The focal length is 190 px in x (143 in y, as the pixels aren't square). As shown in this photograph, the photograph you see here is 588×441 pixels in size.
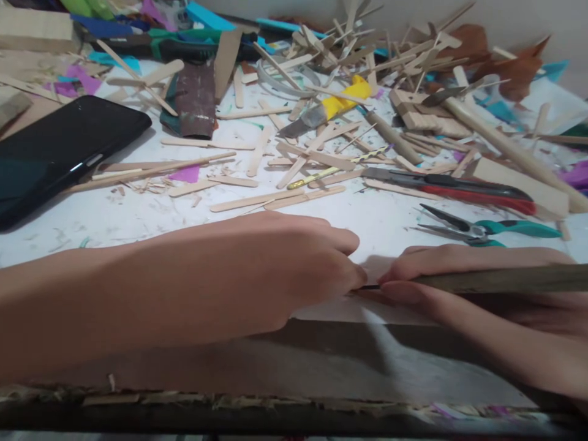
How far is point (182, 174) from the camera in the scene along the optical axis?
15.5cm

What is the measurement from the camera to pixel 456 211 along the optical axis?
259 mm

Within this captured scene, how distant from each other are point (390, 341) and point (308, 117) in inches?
11.31

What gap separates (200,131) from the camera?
0.171 meters

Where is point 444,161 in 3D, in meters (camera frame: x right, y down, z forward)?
(0.185, -0.100, 0.300)

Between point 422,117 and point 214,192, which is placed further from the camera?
point 422,117

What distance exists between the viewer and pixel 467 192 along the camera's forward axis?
10.00 inches

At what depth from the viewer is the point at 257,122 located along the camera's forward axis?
21.2 centimetres

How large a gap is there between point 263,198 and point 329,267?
119mm

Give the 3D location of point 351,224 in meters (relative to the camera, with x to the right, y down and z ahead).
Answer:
(0.050, 0.004, 0.197)

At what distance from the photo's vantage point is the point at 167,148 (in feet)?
0.524

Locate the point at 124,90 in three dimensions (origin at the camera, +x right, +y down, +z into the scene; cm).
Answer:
(-16.0, -16.6, 15.0)

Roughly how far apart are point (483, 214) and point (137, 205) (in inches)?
14.11

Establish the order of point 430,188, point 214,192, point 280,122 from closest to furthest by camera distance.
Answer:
1. point 214,192
2. point 280,122
3. point 430,188

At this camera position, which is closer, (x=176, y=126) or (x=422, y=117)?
(x=176, y=126)

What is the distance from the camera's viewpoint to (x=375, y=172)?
9.37 inches

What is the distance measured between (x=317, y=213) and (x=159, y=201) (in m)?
0.139

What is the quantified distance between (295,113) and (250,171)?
128 millimetres

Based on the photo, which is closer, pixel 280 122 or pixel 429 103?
pixel 280 122

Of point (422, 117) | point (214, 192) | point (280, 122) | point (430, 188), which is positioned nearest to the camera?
point (214, 192)

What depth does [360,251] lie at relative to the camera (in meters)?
0.188

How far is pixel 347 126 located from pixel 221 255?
262 mm

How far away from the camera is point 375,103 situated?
300mm
